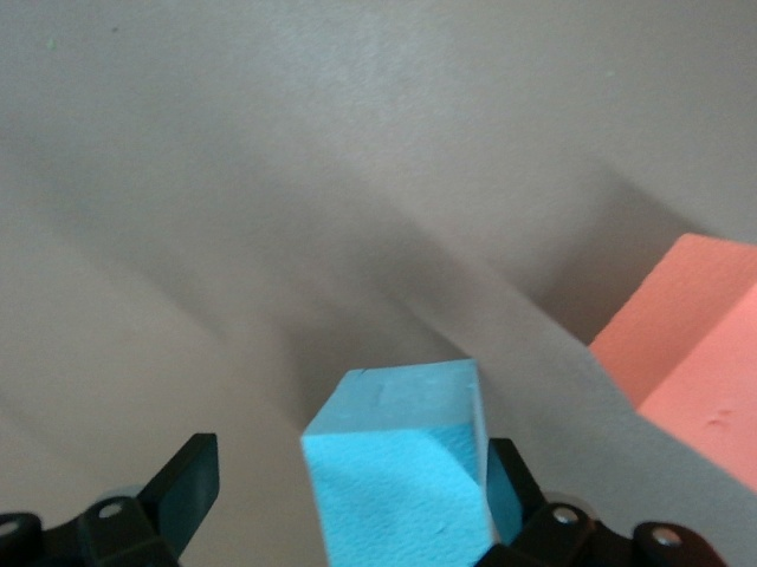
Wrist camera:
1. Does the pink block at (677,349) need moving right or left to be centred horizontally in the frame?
Left.
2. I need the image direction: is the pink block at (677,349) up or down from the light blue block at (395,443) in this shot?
Up.
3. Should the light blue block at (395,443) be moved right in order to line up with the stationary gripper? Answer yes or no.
No.
